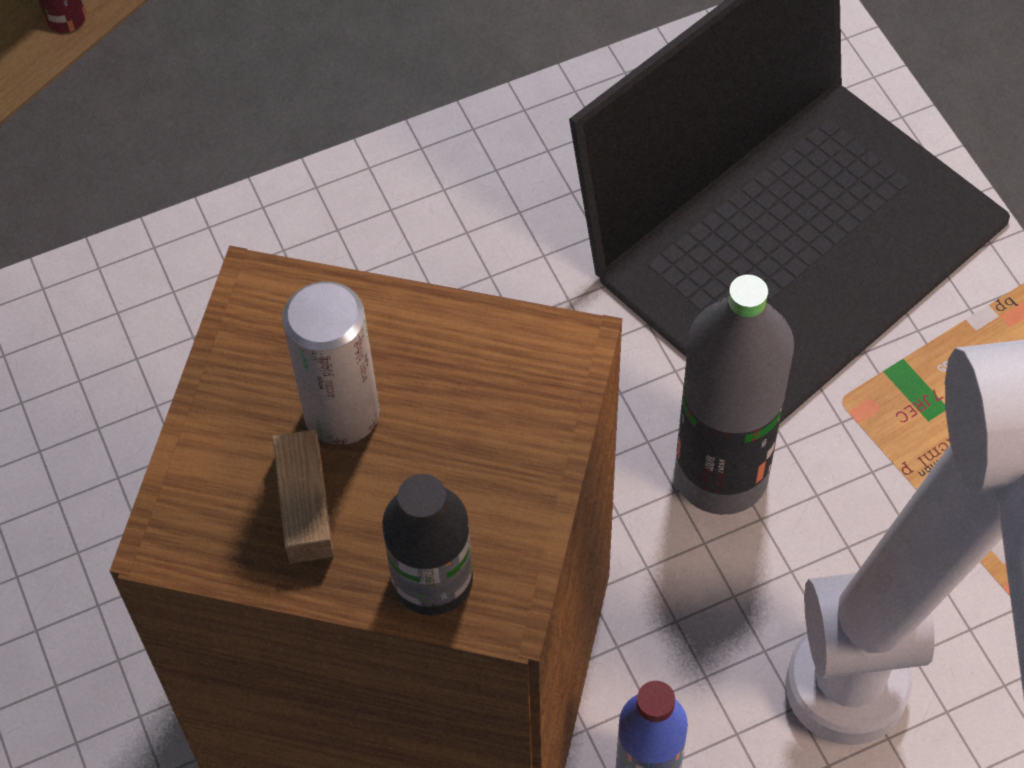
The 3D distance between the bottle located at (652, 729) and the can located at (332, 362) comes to 47 cm.
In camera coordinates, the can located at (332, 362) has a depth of 129 cm.
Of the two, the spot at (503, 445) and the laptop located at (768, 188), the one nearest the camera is the spot at (503, 445).
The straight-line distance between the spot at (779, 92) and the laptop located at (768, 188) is 10 cm.
